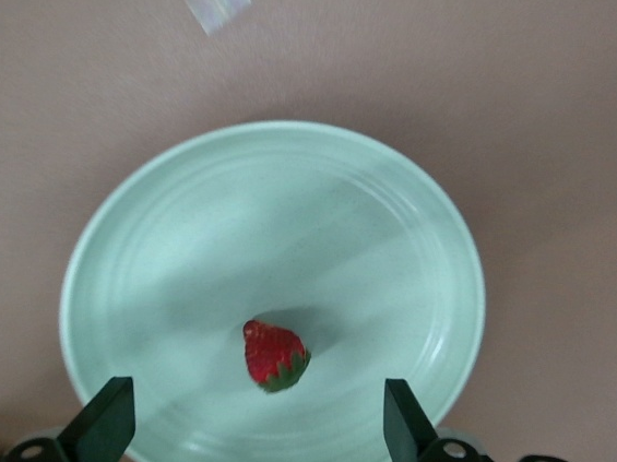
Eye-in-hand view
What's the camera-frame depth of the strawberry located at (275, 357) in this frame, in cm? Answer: 20.0 centimetres
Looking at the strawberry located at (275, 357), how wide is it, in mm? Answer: 32 millimetres
